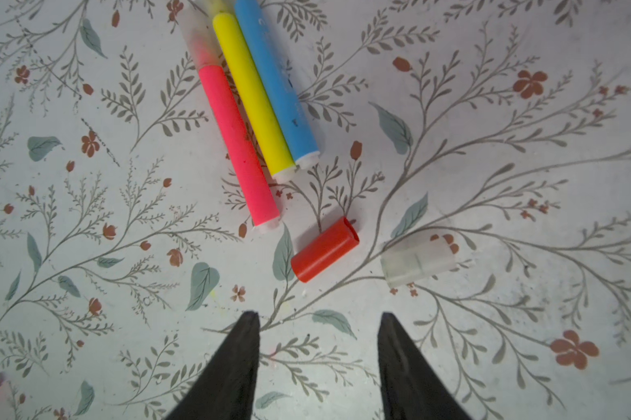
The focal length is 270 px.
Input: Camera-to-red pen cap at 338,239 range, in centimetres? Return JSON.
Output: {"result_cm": 14.6}
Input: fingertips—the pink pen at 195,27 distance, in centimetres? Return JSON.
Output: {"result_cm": 17.3}
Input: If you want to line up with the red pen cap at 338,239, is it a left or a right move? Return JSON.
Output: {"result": "right"}
